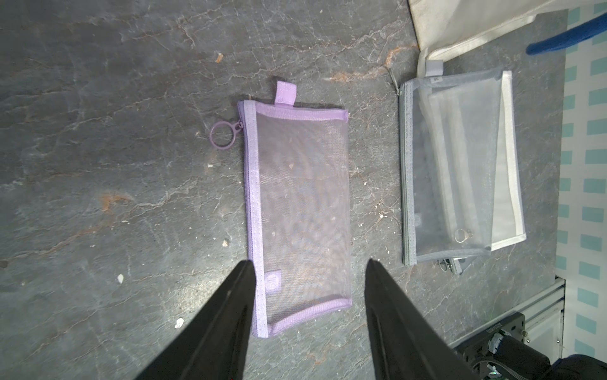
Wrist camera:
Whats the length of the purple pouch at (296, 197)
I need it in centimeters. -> 23.7
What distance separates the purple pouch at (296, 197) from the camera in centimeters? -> 22.7
